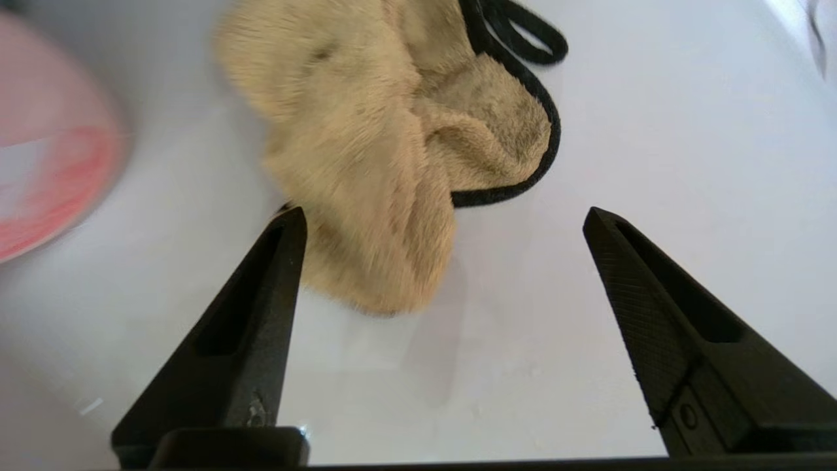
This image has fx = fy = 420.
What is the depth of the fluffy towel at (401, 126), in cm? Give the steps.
Physical span ≈ 12.2 cm
Edges: (272, 176), (519, 81)
Span in the image = √((519 - 272)² + (176 - 81)²) = 265 px
Distance = focal length · physical span / span in the image = 420 · 12.2 / 265 = 19.3 cm
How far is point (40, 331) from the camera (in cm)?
19.0
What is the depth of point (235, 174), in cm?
19.3
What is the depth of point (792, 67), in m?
0.208
